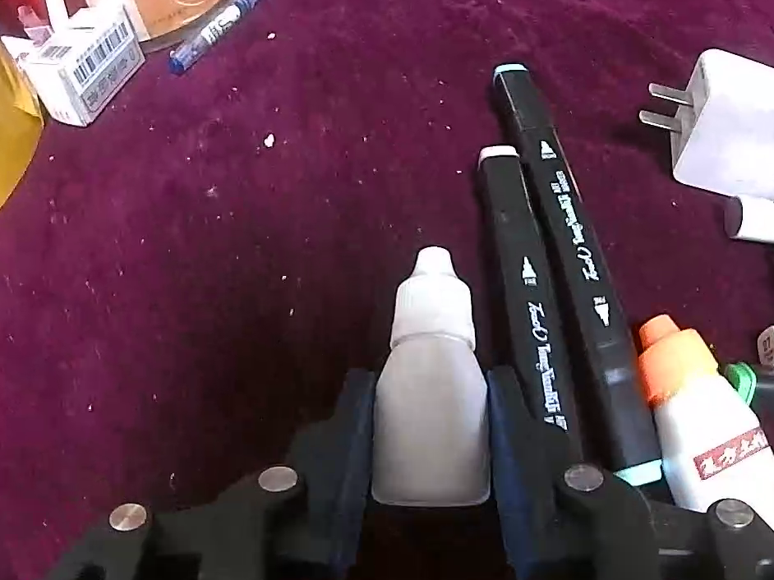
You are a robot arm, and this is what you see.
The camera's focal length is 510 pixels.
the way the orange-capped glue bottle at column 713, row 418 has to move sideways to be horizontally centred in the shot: left.
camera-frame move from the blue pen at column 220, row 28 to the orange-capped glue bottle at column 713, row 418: 0.164 m to the right, 0.144 m down and 0.108 m back
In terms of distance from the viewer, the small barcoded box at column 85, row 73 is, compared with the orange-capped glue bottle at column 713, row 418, farther.
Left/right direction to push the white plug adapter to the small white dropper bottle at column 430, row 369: left.
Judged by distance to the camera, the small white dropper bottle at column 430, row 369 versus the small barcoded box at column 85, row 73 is closer.
